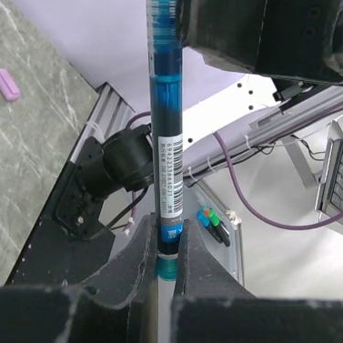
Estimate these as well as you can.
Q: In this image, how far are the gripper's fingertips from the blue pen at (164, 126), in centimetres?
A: The Euclidean distance from the gripper fingertips to the blue pen at (164, 126) is 5.6 cm.
